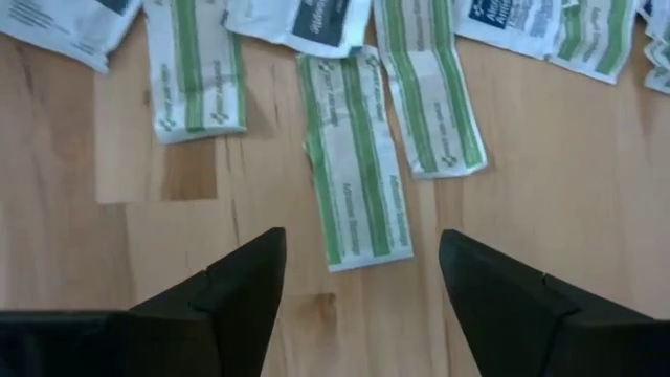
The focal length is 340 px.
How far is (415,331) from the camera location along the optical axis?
0.447ft

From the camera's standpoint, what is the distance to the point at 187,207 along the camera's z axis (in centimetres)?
12.8

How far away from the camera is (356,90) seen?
0.451 feet

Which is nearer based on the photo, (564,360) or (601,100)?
(564,360)

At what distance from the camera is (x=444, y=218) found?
0.461ft

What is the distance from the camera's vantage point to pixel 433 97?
0.141 metres

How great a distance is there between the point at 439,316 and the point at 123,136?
14.2 cm

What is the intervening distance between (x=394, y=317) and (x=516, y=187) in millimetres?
76

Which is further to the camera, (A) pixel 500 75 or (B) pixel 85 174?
(A) pixel 500 75

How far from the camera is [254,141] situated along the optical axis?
132 mm

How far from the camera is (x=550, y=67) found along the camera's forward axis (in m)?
0.150

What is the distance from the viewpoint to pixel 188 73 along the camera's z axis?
5.11 inches

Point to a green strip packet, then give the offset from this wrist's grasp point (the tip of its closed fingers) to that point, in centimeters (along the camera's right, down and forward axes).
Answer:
(354,157), offset (-0.3, -3.3, 2.6)

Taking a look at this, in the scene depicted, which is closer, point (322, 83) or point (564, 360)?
point (564, 360)

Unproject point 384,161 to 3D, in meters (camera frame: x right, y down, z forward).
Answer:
(0.019, -0.013, 0.137)

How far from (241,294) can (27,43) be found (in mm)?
135

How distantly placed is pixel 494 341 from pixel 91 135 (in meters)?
0.148

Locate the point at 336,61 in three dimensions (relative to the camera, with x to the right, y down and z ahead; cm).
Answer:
(0.0, -5.4, 13.7)
